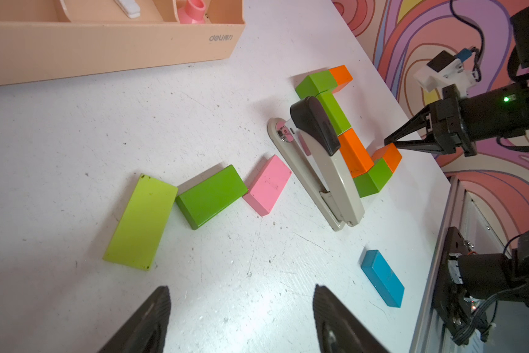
Counting only the direction the gripper points, the lime brick at (142, 221) is ahead of the jaw tips by 54mm.
The lime brick at (142, 221) is positioned to the gripper's left.
